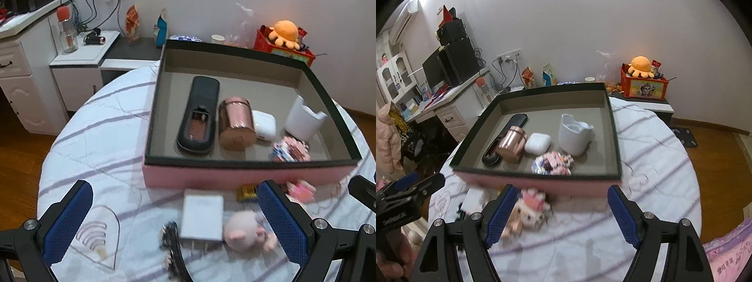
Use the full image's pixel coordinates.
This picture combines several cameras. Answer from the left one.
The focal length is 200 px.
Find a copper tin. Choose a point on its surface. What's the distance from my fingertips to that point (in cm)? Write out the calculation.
Where the fingertips would meet: at (173, 176), depth ≈ 13.1 cm
Copper tin: at (235, 123), depth ≈ 21.9 cm
Ahead = object depth - fingertip depth = 21.9 - 13.1 = 8.8 cm
Right of the fingertips ≈ 7.0 cm
Down from the fingertips ≈ -3.5 cm
Straight-line distance = √(ahead² + right² + down²) = √(8.8² + 7.0² + (-3.5)²) = 11.8 cm
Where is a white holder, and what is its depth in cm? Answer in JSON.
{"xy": [304, 118], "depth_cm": 23.4}
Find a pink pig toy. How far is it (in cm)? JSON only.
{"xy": [243, 234], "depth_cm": 14.6}
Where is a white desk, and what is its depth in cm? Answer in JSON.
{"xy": [16, 40], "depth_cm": 60.1}
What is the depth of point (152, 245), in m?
0.166
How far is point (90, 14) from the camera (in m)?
1.032
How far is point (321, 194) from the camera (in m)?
0.203
